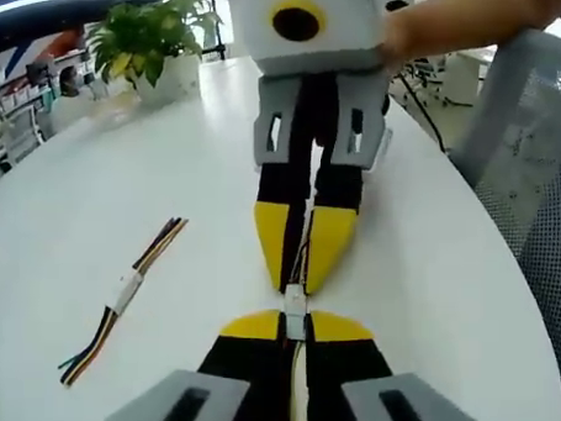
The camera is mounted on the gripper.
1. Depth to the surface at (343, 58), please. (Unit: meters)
0.123
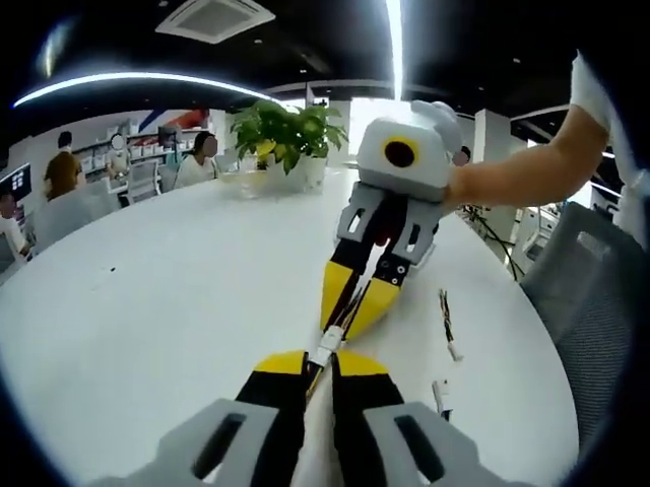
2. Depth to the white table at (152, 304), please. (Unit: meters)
0.167
